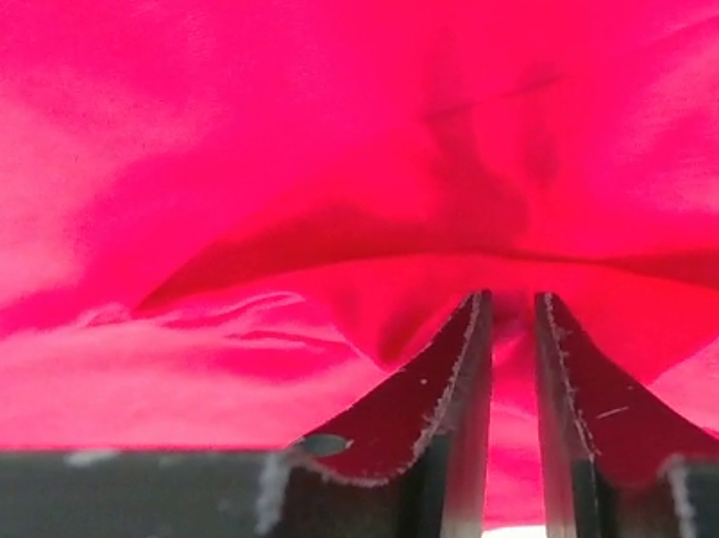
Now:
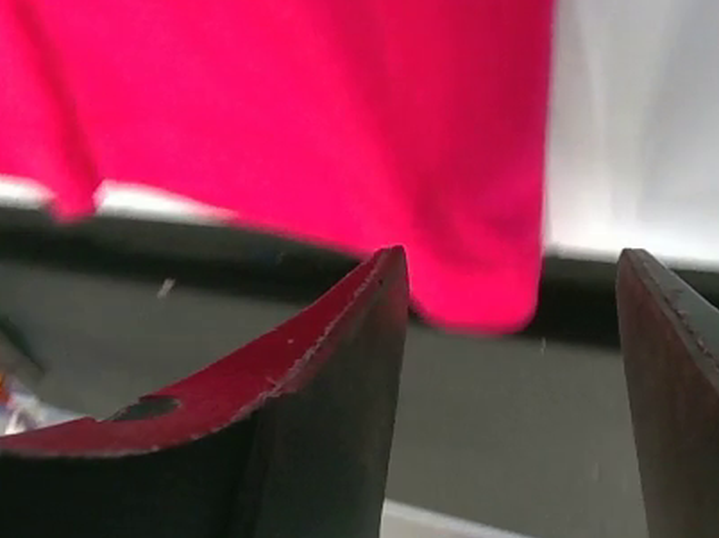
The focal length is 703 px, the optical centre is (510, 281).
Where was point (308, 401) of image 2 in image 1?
on the gripper
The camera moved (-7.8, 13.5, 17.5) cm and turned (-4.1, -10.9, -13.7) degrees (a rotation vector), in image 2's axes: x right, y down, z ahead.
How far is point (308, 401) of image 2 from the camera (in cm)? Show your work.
In image 1: it moves with the camera, so can't triangulate
Depth by eye: about 8.2 cm
